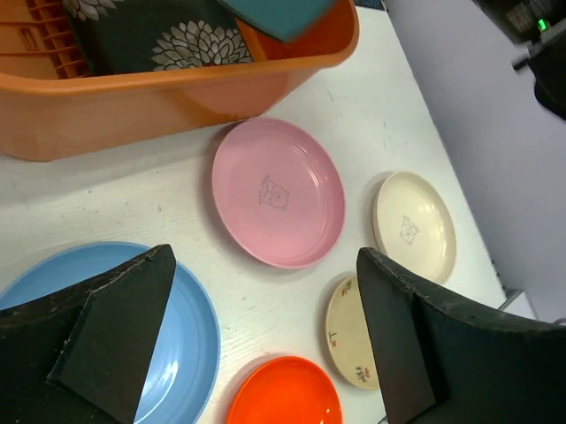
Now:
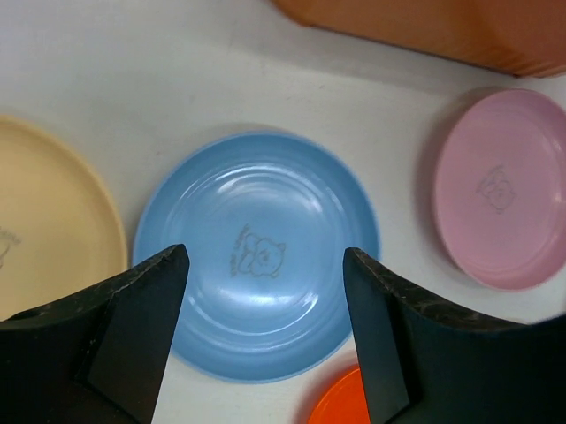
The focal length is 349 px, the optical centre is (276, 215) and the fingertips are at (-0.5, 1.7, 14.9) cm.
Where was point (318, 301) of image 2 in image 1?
[179, 368]
